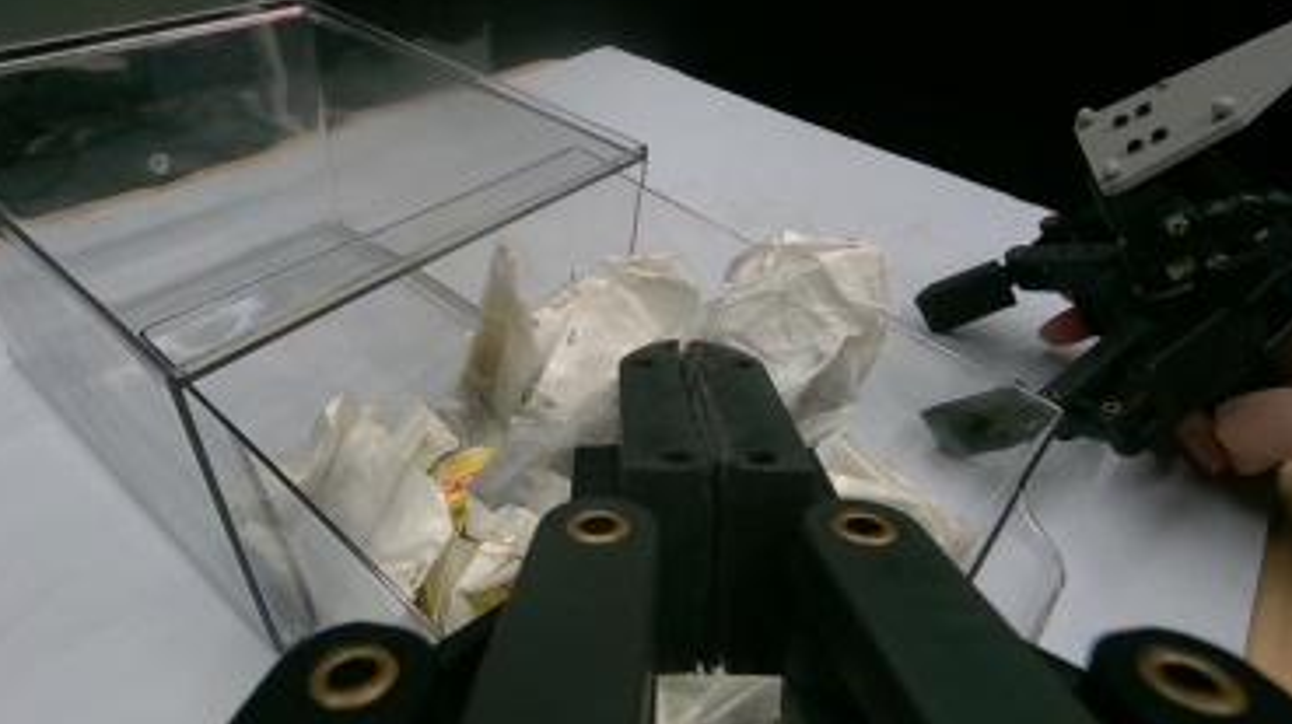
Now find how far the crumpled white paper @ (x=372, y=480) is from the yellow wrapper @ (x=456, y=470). Roughly 2.9 cm.
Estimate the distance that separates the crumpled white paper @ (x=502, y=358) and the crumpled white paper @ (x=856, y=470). Roughly 10.7 cm.
